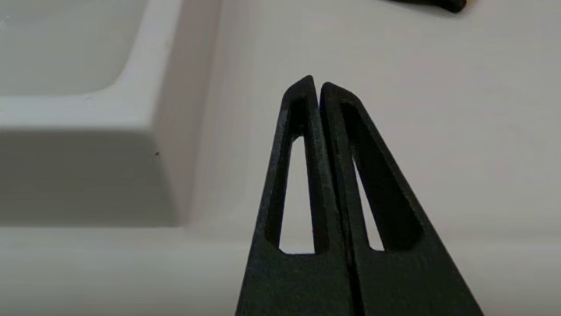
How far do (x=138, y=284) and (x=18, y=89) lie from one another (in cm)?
19.5

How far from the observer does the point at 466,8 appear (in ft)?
0.984

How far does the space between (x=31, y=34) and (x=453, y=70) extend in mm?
290

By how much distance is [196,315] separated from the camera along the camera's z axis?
0.180 meters

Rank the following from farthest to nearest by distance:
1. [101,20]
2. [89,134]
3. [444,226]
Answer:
[101,20], [444,226], [89,134]

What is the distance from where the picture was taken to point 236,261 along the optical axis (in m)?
0.188

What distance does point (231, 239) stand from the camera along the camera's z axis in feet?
0.663

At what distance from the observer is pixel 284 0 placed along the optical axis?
0.305 meters

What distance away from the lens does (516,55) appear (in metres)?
0.271

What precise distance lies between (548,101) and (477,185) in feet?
0.234

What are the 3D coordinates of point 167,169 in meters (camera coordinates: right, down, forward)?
(-0.040, 0.004, 0.180)

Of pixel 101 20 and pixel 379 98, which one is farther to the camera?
pixel 101 20

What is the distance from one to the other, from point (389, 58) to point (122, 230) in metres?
0.163

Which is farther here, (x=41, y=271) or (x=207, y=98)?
(x=207, y=98)

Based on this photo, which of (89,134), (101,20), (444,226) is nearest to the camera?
(89,134)

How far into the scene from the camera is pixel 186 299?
0.182 metres

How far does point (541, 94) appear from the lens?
252 millimetres

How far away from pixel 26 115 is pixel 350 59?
16.5 centimetres

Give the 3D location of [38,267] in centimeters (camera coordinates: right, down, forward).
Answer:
(-8.9, 4.0, 18.9)

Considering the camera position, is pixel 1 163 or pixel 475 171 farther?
pixel 475 171

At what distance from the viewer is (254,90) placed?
0.255m

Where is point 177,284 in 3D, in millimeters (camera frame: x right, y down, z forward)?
(-37, 45, 184)

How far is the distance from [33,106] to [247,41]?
5.46 inches
